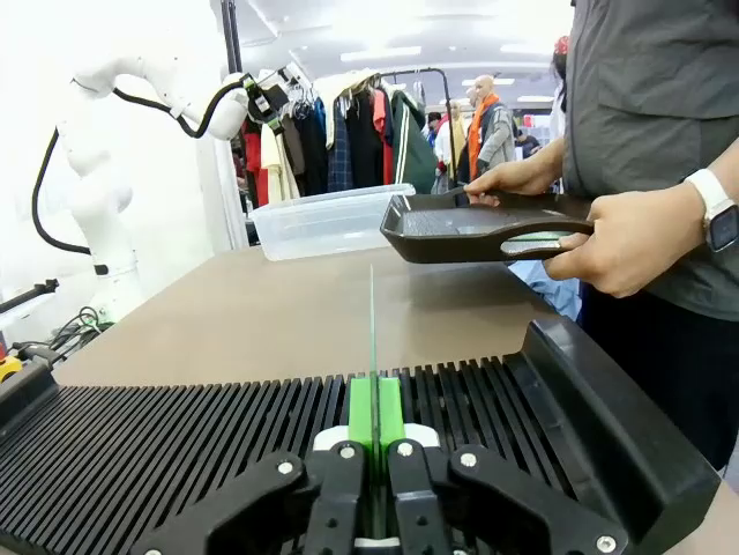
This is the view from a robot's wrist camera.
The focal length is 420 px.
**Question:** I want the depth gap: how far behind the point at [351, 466] is the point at [99, 520]? A rough figure will do.
**Answer:** That's about 6 centimeters.

**Question:** I want the depth gap: how far behind the point at [620, 443] is the point at [75, 451]? A rough figure will do.
**Answer:** That's about 7 centimeters.

**Question:** I want the depth gap: how far behind the point at [389, 401] is the point at [329, 74]? A rough figure will do.
**Answer:** That's about 562 centimeters.

**Question:** Is the point at [457, 491] in excess of 20 centimeters from the lens?
**Answer:** No

**Question:** Let me check the distance from the point at [457, 491] to the point at [329, 74]. A rough figure will do.
**Answer:** I'd say 657 centimeters.

